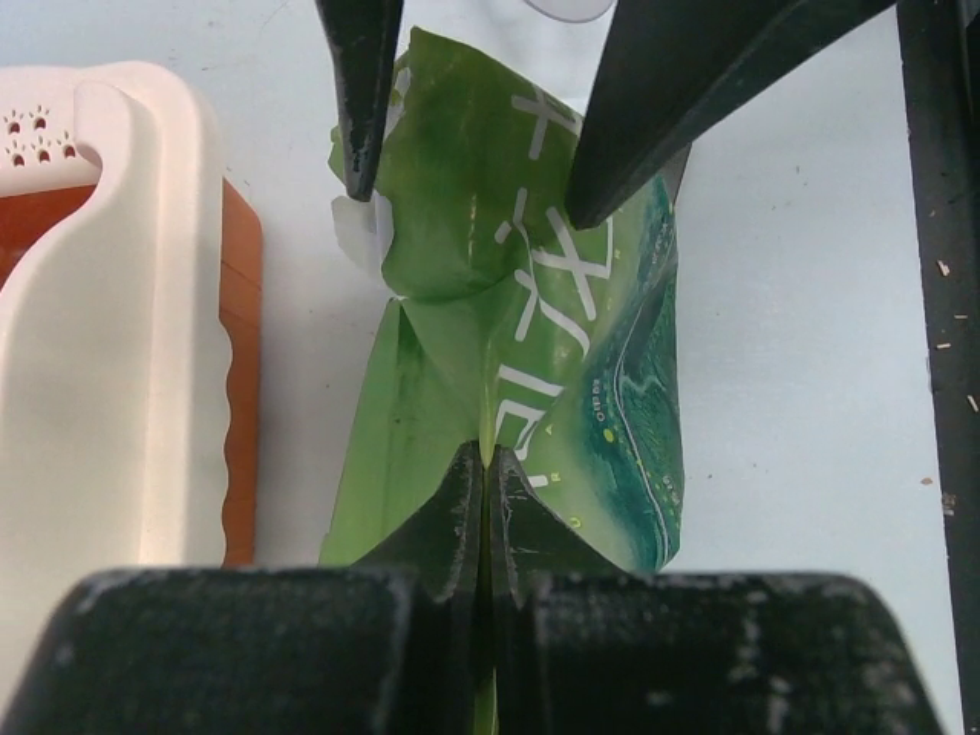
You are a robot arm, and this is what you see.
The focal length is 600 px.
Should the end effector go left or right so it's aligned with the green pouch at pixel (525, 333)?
right
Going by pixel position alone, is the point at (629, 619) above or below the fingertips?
below
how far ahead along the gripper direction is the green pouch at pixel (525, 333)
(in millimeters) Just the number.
32
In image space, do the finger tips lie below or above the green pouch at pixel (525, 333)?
below
